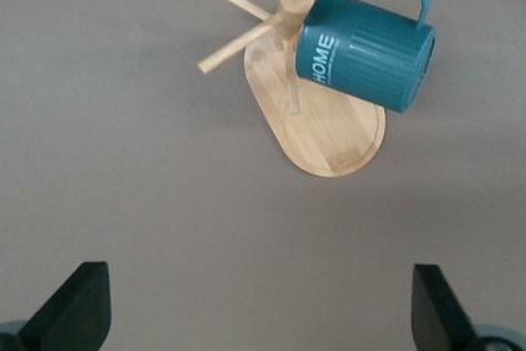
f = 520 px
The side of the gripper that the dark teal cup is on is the right.
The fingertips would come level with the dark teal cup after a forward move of 247 millimeters.
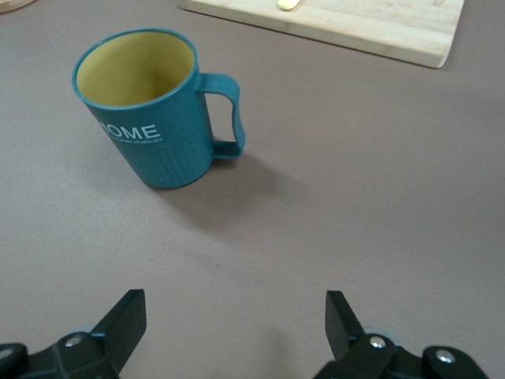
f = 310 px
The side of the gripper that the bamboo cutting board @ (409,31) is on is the right.
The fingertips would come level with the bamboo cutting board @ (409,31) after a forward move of 186 millimeters.
